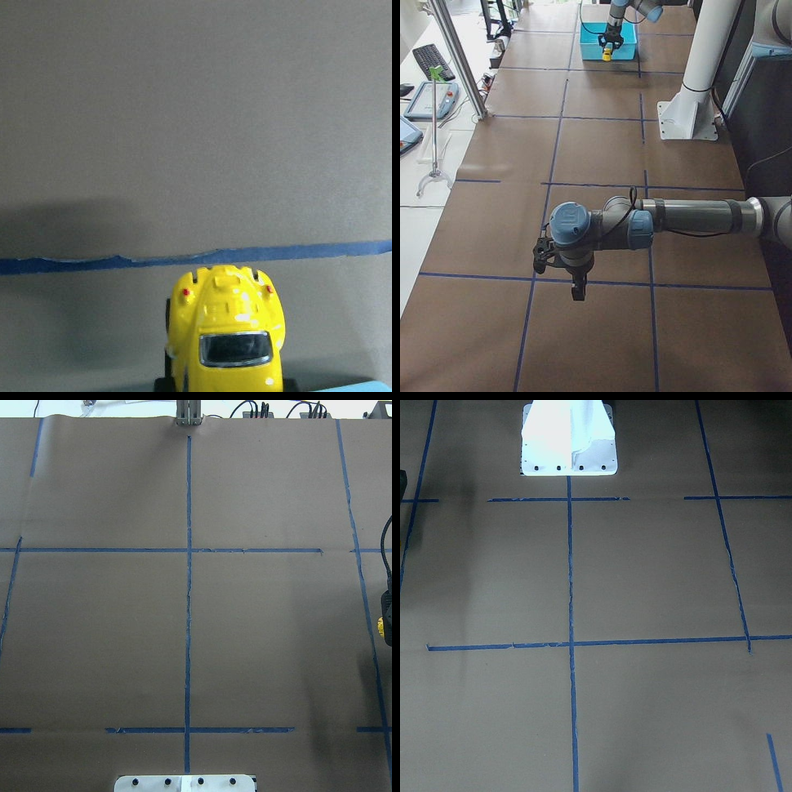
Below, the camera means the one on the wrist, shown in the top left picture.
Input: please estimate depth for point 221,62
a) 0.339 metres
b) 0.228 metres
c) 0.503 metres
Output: b
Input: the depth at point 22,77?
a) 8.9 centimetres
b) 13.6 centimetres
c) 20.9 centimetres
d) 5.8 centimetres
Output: c
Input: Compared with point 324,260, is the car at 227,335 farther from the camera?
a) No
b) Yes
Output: a
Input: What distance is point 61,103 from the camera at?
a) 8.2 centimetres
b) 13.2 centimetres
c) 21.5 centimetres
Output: c
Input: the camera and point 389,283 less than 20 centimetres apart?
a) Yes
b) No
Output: b
